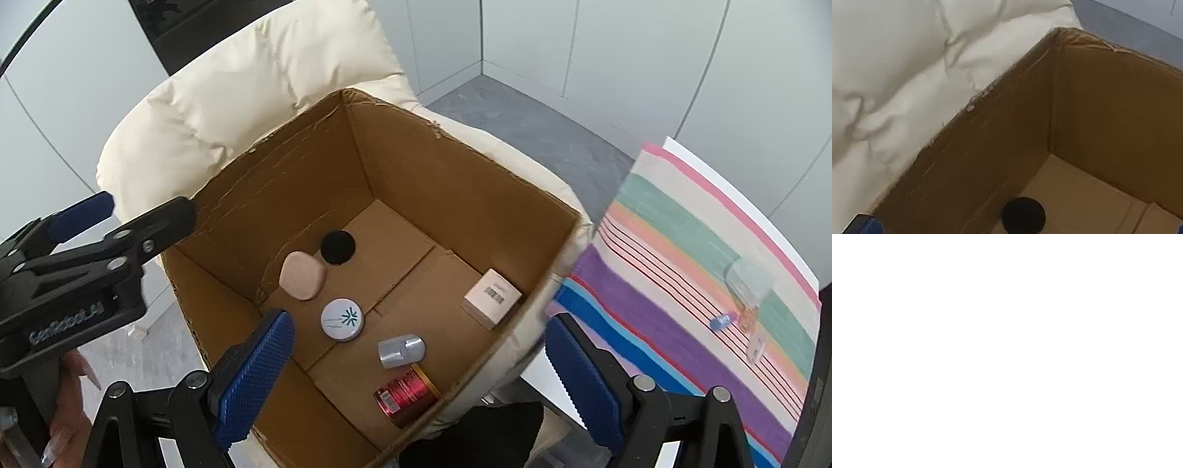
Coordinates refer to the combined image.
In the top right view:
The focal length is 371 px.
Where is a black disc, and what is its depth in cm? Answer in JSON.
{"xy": [1023, 217], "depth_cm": 44.0}
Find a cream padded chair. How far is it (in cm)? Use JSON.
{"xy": [864, 59], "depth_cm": 35.9}
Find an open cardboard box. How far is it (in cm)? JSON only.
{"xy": [1159, 107], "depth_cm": 33.9}
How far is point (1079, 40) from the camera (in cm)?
34.3
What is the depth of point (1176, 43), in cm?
127.8
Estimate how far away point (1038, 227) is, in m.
0.43
